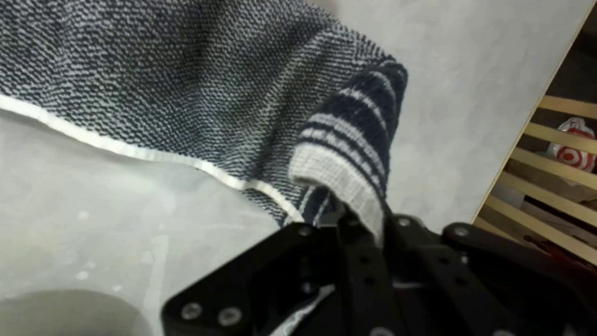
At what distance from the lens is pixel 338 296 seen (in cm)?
9.4

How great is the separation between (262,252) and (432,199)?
13.81 inches

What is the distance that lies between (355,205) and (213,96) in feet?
0.448

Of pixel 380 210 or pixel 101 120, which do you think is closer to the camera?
pixel 380 210

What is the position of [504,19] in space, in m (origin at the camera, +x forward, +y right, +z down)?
(0.341, 0.202, -0.146)

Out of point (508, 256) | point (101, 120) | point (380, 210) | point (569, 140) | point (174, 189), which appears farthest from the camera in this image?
point (569, 140)

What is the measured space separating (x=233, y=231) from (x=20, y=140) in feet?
0.543

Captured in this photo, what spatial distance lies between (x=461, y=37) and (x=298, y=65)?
0.608 feet

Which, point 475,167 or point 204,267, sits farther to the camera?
point 475,167

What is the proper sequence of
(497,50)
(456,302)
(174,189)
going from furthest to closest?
(497,50) > (174,189) > (456,302)

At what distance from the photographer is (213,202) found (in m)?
0.288

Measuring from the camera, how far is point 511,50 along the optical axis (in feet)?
1.189

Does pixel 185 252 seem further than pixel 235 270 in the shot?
Yes

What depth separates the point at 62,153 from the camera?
8.94 inches

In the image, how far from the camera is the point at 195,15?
198 mm

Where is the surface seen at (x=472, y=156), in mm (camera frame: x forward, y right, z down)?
(409, 206, -14)

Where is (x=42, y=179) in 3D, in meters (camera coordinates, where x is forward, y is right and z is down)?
(0.229, -0.170, 0.008)

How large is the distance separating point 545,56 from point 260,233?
37.0cm

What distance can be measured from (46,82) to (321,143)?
0.159 m

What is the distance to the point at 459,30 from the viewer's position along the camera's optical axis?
32.3 centimetres

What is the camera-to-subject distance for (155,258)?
0.287m

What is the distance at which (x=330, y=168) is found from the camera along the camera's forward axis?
0.457 ft

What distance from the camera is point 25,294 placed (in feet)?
0.837
